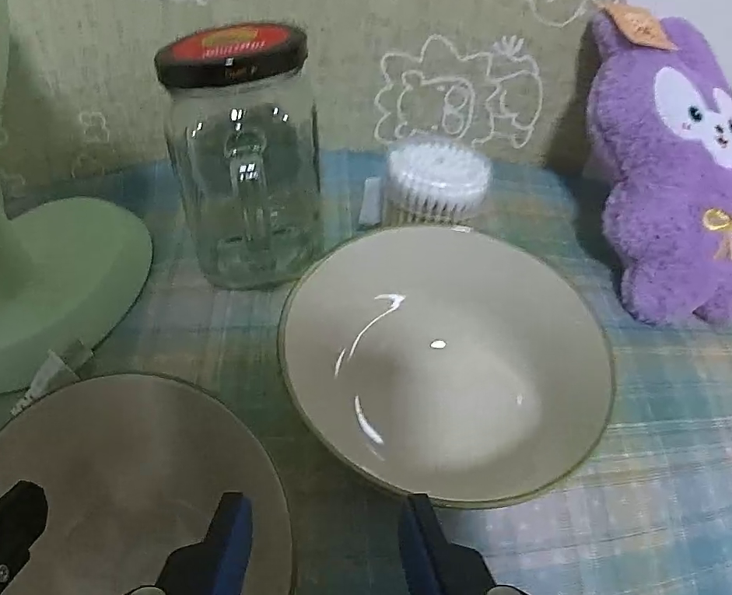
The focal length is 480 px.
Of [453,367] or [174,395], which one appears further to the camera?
[453,367]

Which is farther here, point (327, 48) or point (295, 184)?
point (327, 48)

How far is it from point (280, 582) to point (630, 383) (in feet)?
0.731

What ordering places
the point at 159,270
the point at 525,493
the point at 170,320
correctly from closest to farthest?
the point at 525,493 < the point at 170,320 < the point at 159,270

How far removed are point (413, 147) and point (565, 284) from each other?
0.370 feet

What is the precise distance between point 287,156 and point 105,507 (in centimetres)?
16.8

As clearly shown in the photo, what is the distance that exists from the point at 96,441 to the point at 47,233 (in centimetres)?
20.8

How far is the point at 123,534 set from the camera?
151mm

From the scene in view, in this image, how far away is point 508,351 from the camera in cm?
20.5

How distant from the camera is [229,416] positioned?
141 mm

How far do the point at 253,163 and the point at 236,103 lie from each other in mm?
29

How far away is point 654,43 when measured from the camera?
0.785 feet

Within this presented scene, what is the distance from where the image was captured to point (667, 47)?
240mm

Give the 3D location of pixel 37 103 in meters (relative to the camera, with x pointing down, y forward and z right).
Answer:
(-0.167, 0.291, -0.247)

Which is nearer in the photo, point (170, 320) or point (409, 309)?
point (409, 309)

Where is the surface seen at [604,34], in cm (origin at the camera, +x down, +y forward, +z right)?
(-18.3, 25.8, 16.0)

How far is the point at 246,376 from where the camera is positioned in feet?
0.770

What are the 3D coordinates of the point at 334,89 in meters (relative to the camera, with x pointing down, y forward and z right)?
(-0.152, 0.325, -0.020)

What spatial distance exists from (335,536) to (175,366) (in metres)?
0.122

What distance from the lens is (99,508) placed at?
150 mm

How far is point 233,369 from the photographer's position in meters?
0.237

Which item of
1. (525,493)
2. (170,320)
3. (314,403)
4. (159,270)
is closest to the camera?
(525,493)

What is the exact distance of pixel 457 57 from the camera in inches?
12.15
